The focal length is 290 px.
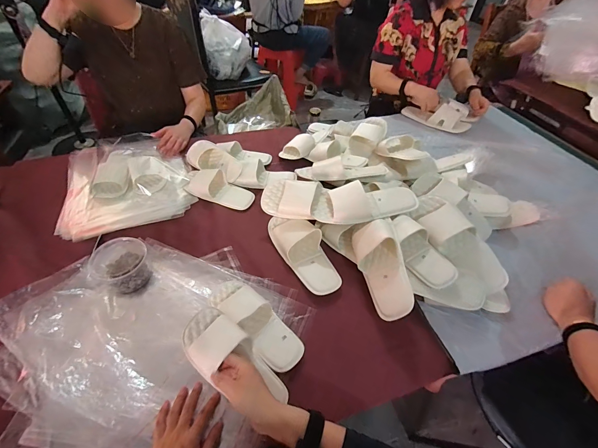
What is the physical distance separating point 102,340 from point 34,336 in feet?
0.368

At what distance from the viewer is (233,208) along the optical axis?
2.675 ft

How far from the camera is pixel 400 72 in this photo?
1.204 m

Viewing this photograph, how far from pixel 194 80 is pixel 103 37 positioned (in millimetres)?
304

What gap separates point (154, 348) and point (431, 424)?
0.960 metres

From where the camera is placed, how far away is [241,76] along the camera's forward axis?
6.148ft

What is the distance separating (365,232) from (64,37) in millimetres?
1051

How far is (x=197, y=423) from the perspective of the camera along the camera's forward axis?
0.454 meters

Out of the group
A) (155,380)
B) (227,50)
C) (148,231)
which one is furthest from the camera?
(227,50)

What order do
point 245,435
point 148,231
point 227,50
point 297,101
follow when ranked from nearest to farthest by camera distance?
1. point 245,435
2. point 148,231
3. point 227,50
4. point 297,101

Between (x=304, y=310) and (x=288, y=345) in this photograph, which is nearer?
(x=288, y=345)

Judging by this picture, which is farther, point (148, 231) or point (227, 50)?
point (227, 50)

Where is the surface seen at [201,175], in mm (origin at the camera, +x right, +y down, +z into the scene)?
(-292, -146, 848)

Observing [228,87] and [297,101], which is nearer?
[228,87]

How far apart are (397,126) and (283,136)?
1.475 feet

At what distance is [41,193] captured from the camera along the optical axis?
0.783 metres

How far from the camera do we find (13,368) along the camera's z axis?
0.499 meters

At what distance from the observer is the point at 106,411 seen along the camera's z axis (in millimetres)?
461

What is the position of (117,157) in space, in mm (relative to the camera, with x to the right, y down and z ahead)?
(-558, -204, 868)

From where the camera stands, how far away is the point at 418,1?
3.649 ft

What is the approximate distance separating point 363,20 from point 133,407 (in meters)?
2.631

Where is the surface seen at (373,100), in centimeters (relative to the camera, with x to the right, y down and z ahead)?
(35.8, -59.6, 139.6)

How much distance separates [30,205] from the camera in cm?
75.7
